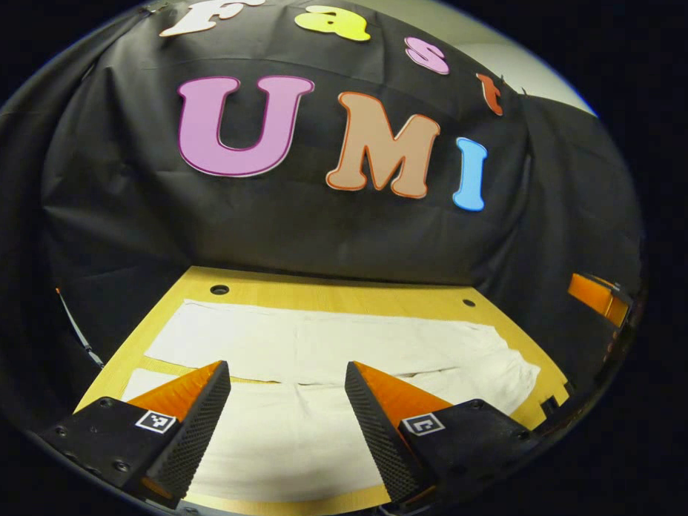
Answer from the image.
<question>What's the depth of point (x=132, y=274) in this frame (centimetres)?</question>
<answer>46.5 cm</answer>
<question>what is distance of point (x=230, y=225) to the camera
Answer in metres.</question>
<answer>0.520 m</answer>
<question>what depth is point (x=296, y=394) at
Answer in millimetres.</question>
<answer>288 mm</answer>
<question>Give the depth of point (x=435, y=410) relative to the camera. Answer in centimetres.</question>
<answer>8.3 cm</answer>
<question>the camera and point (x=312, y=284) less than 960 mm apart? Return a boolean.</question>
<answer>True</answer>
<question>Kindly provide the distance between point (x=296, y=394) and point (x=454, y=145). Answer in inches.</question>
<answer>29.9 in</answer>
